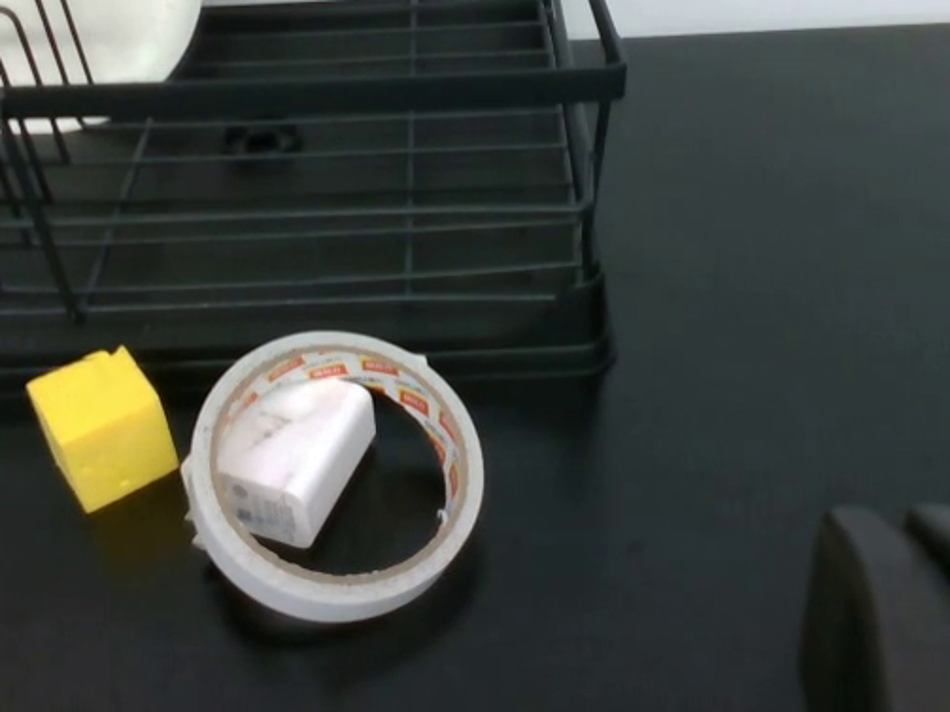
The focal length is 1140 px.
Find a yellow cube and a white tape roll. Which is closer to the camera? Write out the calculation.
Yellow cube: pixel (99, 410), depth ≈ 38.6 cm
White tape roll: pixel (280, 584), depth ≈ 33.6 cm
Comparison: 33.6 < 38.6
Closer to the camera: white tape roll
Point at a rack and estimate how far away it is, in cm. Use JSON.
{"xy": [369, 150], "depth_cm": 54.9}
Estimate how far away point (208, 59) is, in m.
0.612
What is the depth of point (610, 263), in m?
0.486
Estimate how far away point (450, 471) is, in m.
0.378
